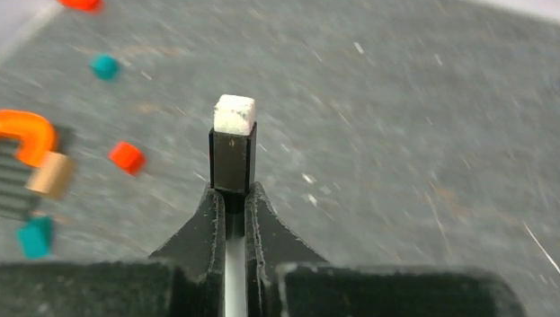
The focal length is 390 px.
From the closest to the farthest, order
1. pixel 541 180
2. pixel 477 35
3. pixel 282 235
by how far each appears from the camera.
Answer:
pixel 282 235 → pixel 541 180 → pixel 477 35

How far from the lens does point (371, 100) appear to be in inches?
18.75

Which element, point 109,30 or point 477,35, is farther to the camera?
point 109,30

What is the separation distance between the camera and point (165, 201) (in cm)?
42.2

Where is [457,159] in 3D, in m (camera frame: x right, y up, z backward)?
(0.187, 0.000, -0.431)

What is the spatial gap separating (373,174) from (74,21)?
1.679 feet

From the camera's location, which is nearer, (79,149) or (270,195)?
(270,195)

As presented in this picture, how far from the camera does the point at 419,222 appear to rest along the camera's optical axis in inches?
15.73

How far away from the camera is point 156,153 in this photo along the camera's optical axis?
17.85 inches

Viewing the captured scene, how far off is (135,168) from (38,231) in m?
0.120

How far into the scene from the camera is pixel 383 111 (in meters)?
0.466

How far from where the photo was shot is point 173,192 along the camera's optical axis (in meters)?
0.427

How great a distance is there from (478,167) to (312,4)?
31.5 cm

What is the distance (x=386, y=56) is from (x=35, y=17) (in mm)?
598

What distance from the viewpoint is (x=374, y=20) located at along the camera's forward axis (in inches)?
21.34

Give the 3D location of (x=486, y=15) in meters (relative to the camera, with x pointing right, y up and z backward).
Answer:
(0.272, 0.190, -0.535)

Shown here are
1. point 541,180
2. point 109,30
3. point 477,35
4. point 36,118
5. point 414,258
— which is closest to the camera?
point 414,258

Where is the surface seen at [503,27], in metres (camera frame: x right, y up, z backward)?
(0.286, 0.169, -0.522)

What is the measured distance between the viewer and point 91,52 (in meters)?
0.544

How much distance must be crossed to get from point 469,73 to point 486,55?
0.039 meters

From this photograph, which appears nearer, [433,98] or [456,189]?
[456,189]

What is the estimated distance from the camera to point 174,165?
1.456ft

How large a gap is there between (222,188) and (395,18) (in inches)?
19.45
